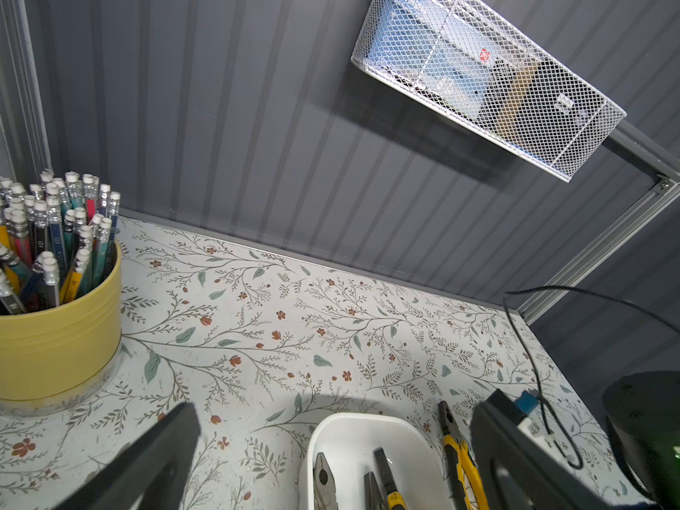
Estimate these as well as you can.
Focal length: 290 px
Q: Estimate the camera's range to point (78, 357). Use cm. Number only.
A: 24.5
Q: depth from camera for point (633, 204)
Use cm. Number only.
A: 70.3
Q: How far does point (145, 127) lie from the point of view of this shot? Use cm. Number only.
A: 45.8
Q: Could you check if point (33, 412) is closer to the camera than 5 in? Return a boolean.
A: false
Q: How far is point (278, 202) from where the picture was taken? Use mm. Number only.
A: 575
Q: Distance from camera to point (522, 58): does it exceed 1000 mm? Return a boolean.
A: false
